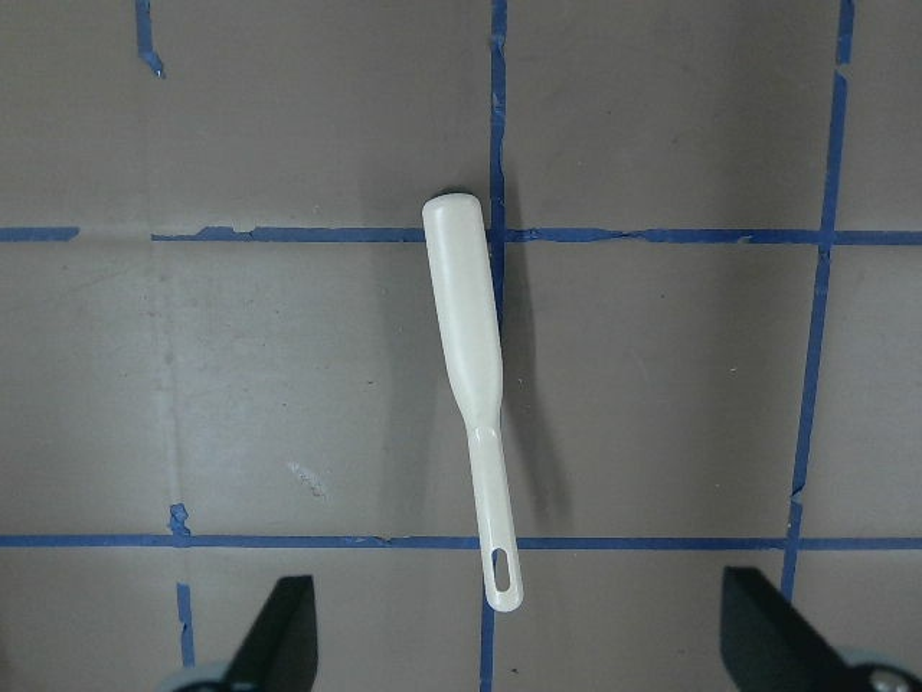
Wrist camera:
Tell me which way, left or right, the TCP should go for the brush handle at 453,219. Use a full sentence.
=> The side of the gripper that the brush handle at 453,219 is on is the left.
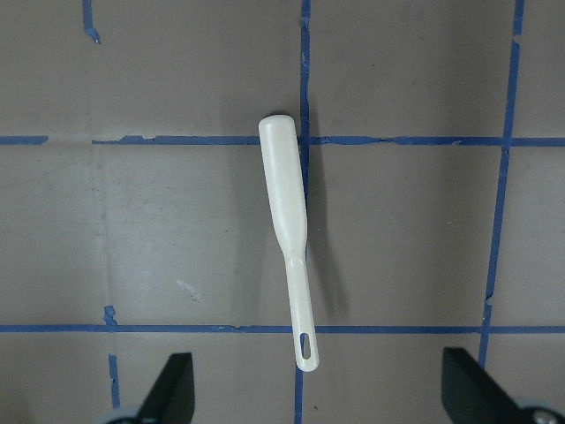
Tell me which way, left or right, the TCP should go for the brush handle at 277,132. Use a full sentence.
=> The side of the gripper that the brush handle at 277,132 is on is the left.
